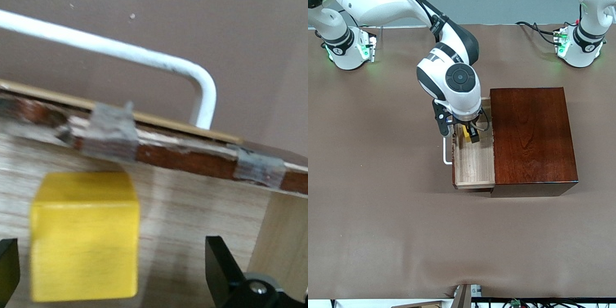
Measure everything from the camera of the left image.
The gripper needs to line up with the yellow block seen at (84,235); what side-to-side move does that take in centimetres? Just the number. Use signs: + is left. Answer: 1.1
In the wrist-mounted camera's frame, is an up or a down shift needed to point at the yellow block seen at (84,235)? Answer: up
